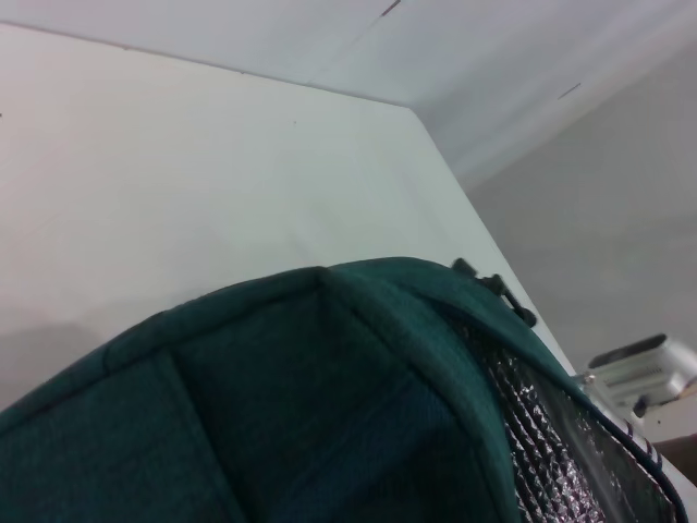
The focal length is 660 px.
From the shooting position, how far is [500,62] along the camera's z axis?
89.2 centimetres

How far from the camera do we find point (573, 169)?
1.520 m

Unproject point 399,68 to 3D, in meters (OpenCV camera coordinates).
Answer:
(0.064, -0.220, 0.744)

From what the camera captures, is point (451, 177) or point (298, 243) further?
point (451, 177)

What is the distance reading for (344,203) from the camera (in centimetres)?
62.2

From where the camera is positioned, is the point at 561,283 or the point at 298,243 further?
the point at 561,283

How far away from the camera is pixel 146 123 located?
1.501 feet

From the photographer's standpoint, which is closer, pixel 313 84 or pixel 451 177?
pixel 313 84

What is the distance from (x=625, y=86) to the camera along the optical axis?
1.422m

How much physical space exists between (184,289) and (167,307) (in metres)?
0.022

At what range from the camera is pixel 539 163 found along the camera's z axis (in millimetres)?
1555

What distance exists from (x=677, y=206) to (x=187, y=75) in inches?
48.80

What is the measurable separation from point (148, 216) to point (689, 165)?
4.335ft

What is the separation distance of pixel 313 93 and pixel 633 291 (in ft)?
3.644

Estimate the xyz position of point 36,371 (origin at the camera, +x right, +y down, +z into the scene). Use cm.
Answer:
(-13.9, 4.9, 30.5)

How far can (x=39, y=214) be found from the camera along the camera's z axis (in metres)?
0.352

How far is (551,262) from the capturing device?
5.216 ft

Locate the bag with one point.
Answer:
(305, 413)
